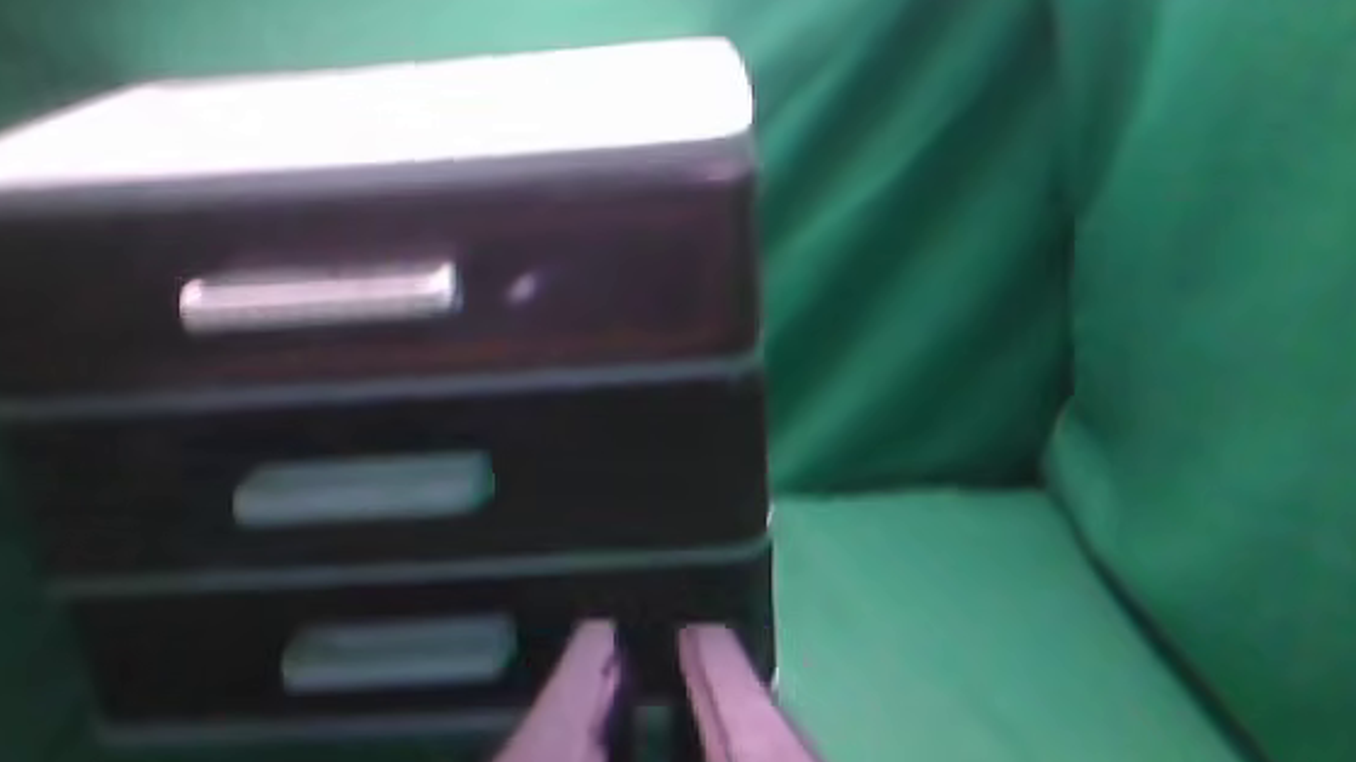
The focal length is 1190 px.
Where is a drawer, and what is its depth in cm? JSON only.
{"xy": [644, 467], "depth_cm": 50.4}
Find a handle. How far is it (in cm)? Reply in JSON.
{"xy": [408, 292], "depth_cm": 45.6}
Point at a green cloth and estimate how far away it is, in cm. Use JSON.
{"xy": [969, 675], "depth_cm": 55.0}
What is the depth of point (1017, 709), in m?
0.53
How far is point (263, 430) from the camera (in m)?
0.50
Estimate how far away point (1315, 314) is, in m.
0.44
